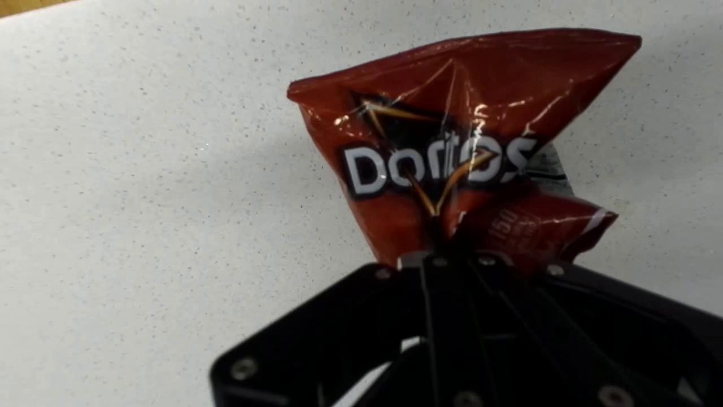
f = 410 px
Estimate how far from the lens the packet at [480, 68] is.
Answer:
13.7 cm
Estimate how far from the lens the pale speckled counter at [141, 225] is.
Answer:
39.9 cm
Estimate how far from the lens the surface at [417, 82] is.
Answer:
13.9 cm
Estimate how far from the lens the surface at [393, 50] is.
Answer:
34.4 cm
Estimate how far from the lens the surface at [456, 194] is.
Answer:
14.6 cm
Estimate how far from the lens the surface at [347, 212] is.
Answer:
39.9 cm
